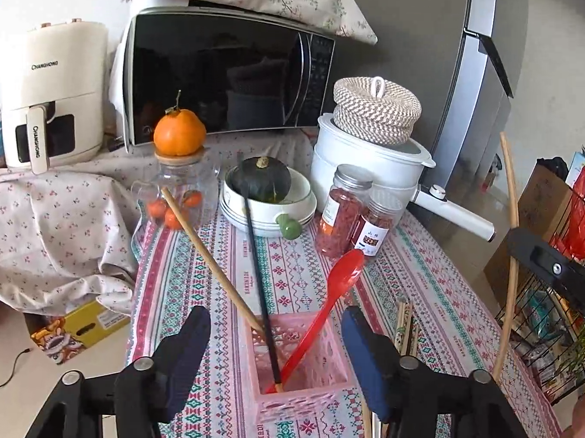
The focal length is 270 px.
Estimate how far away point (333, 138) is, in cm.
42.5
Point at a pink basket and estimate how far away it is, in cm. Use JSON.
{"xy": [322, 373], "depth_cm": 22.1}
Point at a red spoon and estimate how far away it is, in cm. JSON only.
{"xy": [344, 276], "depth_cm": 22.0}
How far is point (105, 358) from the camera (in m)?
0.504
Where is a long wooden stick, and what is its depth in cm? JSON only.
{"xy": [238, 301], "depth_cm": 19.0}
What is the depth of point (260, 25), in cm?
38.0
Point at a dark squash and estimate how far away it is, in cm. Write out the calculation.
Position in the image: (262, 178)
Edges: (231, 172), (290, 184)
Span in pixels = √((290 − 231)² + (184 − 172)²) = 60 px
Actual span ≈ 10.0 cm
Distance from the camera = focal length × actual span / span in pixels = 270 × 10.0 / 60 = 45.0 cm
